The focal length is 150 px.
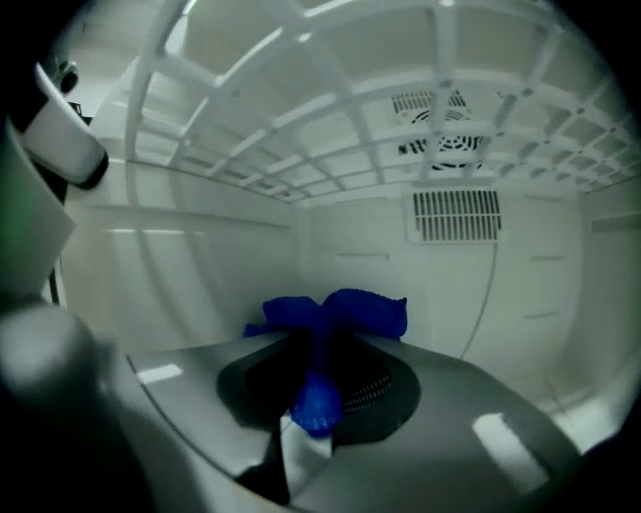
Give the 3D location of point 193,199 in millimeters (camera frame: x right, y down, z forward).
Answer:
(-88, -36, 81)

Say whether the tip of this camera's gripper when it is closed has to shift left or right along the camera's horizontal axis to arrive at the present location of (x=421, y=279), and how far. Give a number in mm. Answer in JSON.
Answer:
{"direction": "right", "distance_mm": 101}

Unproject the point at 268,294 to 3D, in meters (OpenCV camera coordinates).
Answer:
(-0.053, 0.040, 0.141)

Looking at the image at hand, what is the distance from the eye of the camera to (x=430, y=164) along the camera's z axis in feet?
0.264

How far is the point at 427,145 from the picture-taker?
2.50 inches

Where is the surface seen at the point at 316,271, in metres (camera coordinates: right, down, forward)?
(-0.008, 0.021, 0.181)

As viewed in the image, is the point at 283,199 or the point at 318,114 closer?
the point at 318,114

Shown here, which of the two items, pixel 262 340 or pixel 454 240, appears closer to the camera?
pixel 262 340

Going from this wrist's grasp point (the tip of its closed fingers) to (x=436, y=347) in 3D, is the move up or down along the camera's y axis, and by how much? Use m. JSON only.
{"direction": "down", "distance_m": 0.044}

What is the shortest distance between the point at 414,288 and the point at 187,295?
0.186 m

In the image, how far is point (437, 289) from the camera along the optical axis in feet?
0.403

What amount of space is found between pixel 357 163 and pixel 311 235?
0.321 feet

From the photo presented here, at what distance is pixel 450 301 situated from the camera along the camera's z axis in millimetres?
116

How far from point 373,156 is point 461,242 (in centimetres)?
11.4

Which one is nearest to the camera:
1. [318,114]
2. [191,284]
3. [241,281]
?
[318,114]

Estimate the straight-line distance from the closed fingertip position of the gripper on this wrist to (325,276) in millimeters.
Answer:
75

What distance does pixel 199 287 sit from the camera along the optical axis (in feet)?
0.279

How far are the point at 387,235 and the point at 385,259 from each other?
0.023 meters

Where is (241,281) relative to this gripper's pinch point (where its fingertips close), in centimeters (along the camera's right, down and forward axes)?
(-6.0, -3.0, 0.9)

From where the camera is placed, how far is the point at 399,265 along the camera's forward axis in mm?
140

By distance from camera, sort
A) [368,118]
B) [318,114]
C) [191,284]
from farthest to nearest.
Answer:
[368,118]
[191,284]
[318,114]

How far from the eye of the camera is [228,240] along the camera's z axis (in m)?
0.106

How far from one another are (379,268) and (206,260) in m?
0.151

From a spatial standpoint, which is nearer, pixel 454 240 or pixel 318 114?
pixel 318 114

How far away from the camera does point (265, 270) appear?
139mm

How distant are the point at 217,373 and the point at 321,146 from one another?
0.116m

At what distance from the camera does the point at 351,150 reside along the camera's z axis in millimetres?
75
